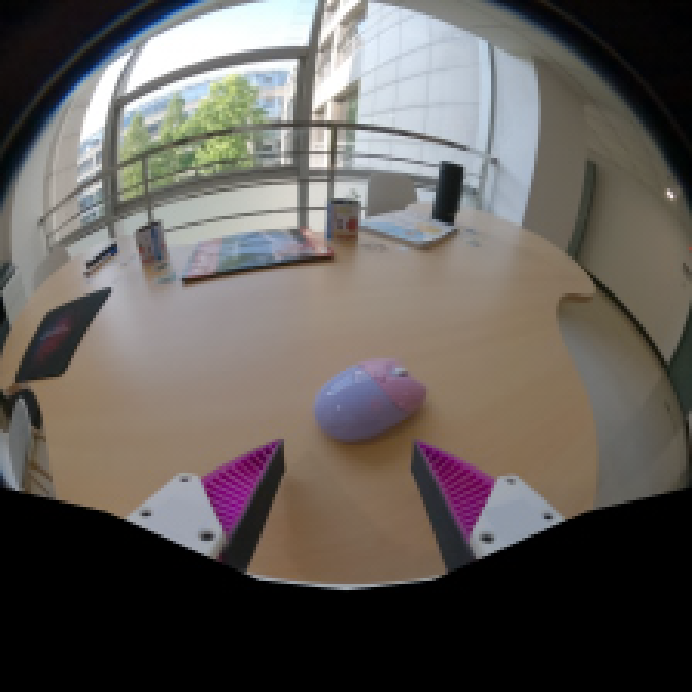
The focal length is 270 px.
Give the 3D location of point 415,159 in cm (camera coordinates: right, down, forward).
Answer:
(52.0, -140.1, 163.0)

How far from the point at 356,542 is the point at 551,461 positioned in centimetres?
20.4

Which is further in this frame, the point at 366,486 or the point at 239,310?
the point at 239,310

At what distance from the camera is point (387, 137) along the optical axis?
1469mm

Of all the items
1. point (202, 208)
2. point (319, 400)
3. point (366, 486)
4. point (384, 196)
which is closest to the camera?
point (366, 486)

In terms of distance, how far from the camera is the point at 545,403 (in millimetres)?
249

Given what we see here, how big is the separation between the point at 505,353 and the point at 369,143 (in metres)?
1.83

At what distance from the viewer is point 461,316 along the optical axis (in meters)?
0.36

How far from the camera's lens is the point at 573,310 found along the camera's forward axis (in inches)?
17.75

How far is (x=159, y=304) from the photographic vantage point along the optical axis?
1.131 ft

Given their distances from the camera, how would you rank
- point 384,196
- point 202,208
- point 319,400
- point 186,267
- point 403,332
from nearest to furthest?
1. point 319,400
2. point 403,332
3. point 186,267
4. point 384,196
5. point 202,208

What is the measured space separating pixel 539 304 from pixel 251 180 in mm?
1826

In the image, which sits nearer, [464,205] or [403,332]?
[403,332]

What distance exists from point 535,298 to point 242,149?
1838 mm

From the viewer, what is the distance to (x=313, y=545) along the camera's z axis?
14.6 cm

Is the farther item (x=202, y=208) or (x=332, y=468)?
(x=202, y=208)

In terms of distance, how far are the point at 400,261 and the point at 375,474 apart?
1.321 feet

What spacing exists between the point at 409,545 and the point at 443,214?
0.85 metres

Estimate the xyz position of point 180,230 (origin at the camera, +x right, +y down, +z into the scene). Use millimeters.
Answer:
(-1179, -819, 1527)

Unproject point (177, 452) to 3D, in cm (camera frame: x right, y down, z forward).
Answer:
(-14.5, 9.2, 18.5)

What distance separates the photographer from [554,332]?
36.2cm

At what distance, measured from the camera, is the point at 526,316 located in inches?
15.23

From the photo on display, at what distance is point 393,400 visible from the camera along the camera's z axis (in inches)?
8.32
